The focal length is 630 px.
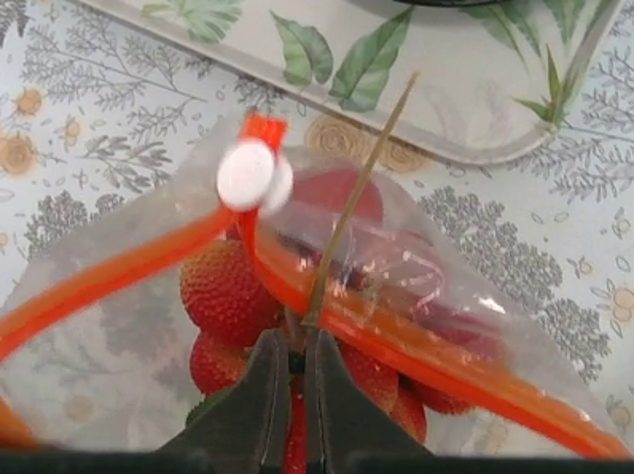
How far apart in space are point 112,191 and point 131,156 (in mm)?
27

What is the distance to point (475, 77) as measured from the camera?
1.139 ft

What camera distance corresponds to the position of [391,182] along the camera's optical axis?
36.1 cm

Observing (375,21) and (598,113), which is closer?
(598,113)

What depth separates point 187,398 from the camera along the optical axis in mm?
394

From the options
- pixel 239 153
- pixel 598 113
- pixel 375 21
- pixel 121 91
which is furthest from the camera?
pixel 121 91

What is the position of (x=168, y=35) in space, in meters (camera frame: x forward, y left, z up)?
(0.396, 0.093, 0.126)

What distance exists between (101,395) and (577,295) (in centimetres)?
30.4

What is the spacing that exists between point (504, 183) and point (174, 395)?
0.786 ft

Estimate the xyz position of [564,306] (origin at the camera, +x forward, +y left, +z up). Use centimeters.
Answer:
(32.9, -13.0, -3.7)

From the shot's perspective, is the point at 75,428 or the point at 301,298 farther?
the point at 75,428

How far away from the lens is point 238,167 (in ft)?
0.465

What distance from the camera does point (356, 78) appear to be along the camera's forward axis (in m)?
0.368

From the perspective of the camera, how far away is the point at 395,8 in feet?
1.190

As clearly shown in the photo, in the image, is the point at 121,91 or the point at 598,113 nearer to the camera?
the point at 598,113

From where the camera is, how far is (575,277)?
1.078 ft

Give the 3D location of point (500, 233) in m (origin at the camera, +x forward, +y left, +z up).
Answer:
(0.342, -0.100, 0.002)

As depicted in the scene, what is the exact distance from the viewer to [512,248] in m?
0.340

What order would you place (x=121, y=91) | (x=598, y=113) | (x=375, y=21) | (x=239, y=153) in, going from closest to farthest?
(x=239, y=153)
(x=598, y=113)
(x=375, y=21)
(x=121, y=91)

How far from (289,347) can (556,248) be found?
0.243 meters

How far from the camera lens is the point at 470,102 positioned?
348 millimetres

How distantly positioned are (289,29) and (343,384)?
0.315 metres

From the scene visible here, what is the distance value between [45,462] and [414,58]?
13.81 inches
